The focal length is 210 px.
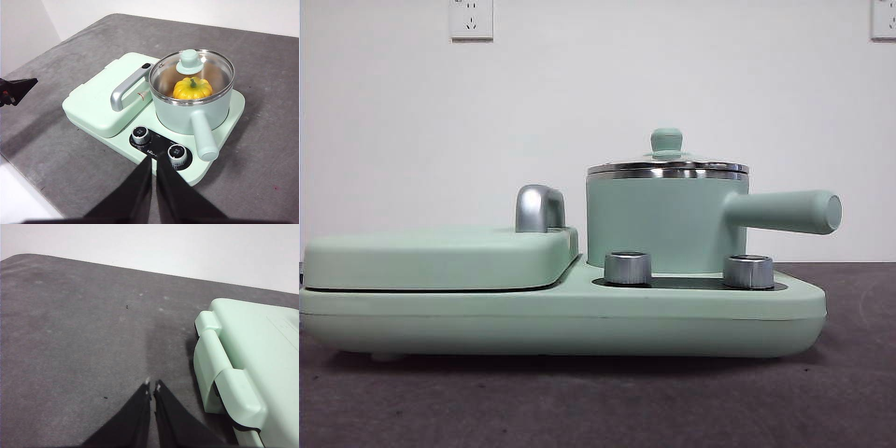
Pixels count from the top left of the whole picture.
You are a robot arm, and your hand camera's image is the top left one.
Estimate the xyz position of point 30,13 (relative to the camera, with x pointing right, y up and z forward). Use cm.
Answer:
(-75.6, 60.6, 130.0)

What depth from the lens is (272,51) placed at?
639 mm

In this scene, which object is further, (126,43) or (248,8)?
(126,43)

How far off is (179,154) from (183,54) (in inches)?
6.80

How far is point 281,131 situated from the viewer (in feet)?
1.45

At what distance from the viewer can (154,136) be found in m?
0.41

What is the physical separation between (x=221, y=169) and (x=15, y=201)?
1.371 feet

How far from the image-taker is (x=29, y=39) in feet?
4.40

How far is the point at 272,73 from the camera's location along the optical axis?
0.57 meters

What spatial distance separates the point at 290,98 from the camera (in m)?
0.50

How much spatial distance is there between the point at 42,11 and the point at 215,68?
1376 millimetres

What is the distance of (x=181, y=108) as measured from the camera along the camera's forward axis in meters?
0.36

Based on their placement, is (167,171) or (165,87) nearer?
(167,171)

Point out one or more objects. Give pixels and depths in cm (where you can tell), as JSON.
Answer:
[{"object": "steamer", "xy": [187, 114], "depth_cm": 36.2}, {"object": "pumpkin", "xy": [192, 89], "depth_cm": 41.7}, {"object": "glass lid", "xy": [212, 65]}]

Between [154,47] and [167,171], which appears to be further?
[154,47]

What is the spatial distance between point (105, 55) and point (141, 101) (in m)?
0.41

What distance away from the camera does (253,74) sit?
1.895 ft

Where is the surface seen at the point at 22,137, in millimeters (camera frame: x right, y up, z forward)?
(-343, -68, 554)
